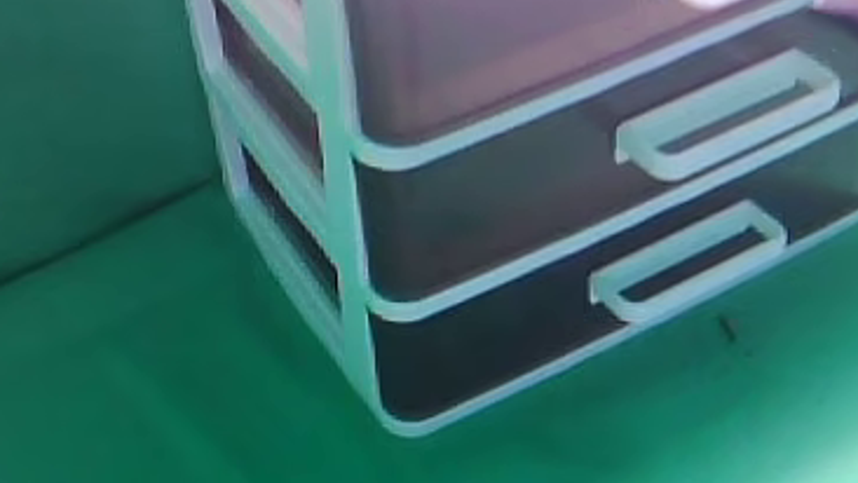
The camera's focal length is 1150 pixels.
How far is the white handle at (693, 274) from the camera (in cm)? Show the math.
True size ~ 3.6 cm
Edge pixels: (674, 235), (705, 298)
Size in pixels = sqrt((705 - 674)**2 + (298 - 235)**2) = 70 px
Depth = focal length * true size / size in pixels = 1150 * 3.6 / 70 = 59.1 cm
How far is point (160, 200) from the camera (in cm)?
71.0
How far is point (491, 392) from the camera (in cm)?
59.6
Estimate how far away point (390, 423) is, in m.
0.59
